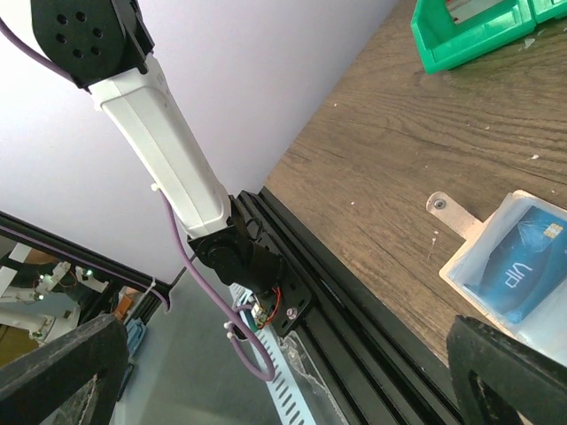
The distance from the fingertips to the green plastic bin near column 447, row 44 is 18 in.
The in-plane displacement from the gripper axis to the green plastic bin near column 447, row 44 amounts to 8 in to the right and 3 in up.
